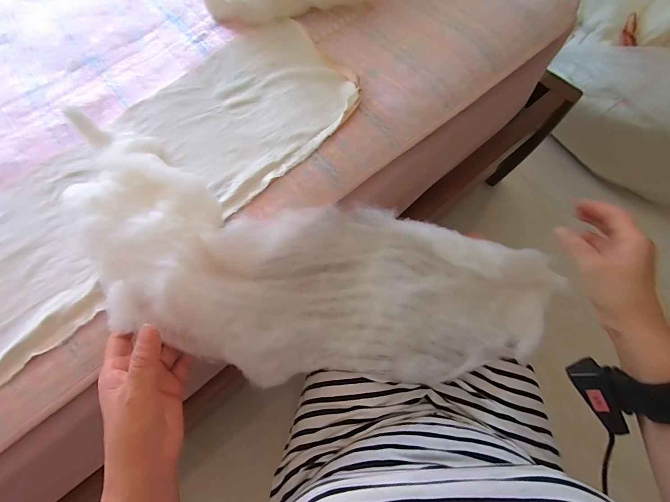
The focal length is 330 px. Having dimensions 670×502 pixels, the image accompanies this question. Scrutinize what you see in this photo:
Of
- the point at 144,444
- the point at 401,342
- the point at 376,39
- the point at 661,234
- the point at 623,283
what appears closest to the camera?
the point at 144,444

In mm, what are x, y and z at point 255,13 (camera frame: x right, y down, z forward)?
(-125, -371, 514)

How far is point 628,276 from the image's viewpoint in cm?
31.5

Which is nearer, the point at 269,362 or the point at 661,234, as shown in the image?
the point at 269,362

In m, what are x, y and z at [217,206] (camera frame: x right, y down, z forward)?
(-0.134, -0.050, 0.376)

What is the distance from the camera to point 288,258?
397 mm

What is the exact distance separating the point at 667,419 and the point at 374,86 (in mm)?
486

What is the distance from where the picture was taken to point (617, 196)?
3.203ft

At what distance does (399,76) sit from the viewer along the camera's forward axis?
1.558ft

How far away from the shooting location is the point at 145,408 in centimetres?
27.8

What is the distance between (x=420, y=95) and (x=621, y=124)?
768 mm

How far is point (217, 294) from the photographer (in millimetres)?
345

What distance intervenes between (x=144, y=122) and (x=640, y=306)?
60.7 centimetres

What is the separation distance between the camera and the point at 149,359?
28.4cm

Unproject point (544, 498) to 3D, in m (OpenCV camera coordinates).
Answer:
(0.143, 0.169, 0.225)

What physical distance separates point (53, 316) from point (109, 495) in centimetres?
19.3

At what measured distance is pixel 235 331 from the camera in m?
0.36

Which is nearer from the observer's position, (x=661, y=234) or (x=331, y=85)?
(x=331, y=85)

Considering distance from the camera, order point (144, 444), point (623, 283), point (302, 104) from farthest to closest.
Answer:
1. point (302, 104)
2. point (623, 283)
3. point (144, 444)

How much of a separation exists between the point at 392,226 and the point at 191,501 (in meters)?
0.78

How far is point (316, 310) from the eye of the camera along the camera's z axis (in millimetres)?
412

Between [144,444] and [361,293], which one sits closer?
[144,444]

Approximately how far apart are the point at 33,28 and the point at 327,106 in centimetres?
53.9
